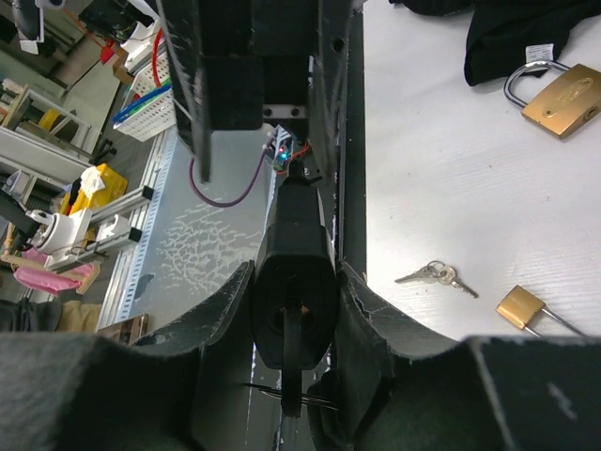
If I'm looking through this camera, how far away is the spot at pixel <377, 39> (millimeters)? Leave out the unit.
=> 587
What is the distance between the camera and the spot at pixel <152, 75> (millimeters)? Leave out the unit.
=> 1042
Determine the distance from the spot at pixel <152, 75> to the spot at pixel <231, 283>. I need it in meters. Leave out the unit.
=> 1.105
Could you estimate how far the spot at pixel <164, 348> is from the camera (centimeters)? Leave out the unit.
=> 6.4
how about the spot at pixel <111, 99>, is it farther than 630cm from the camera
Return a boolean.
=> false
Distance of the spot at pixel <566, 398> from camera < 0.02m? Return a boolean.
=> false
